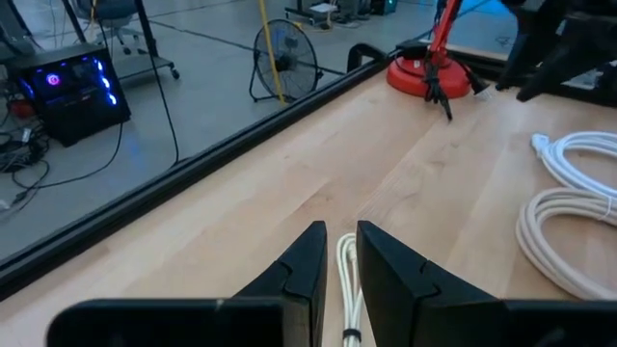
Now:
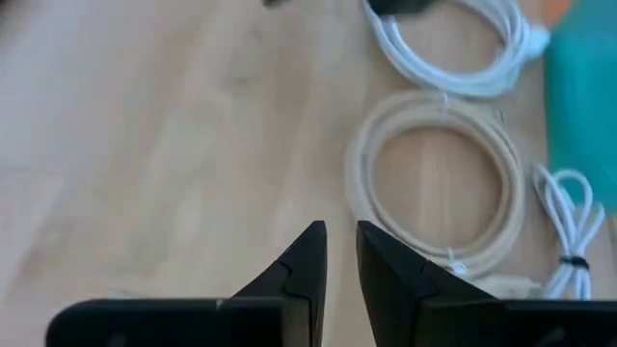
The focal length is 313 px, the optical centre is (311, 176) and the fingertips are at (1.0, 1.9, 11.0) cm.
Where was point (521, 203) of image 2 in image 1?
out of view
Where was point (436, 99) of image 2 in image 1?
[600, 198]
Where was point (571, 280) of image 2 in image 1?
out of view
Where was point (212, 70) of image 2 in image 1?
[422, 155]
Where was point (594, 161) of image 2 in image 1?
out of view
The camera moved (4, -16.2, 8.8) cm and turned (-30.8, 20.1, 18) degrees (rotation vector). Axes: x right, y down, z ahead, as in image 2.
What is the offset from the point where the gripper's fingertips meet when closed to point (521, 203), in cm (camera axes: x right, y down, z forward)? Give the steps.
Same point in image 1: out of view, so can't triangulate
Depth by eye ~ 21.8 cm
Right of the camera ~ 14.8 cm
Down from the camera ~ 1.9 cm
Offset = (right, down, depth) - fingertips = (14.8, 1.9, 21.8) - (1.0, 1.9, 11.0) = (13.8, 0.0, 10.8) cm
Would closing now pinch that exact spot? no
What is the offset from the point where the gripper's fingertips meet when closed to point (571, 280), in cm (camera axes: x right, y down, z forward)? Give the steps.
Same point in image 1: out of view, so can't triangulate
Depth by eye ~ 19.5 cm
Right of the camera ~ 16.4 cm
Down from the camera ~ 6.5 cm
Offset = (right, down, depth) - fingertips = (16.4, 6.5, 19.5) - (1.0, 1.9, 11.0) = (15.4, 4.6, 8.5) cm
Would closing now pinch that exact spot? no
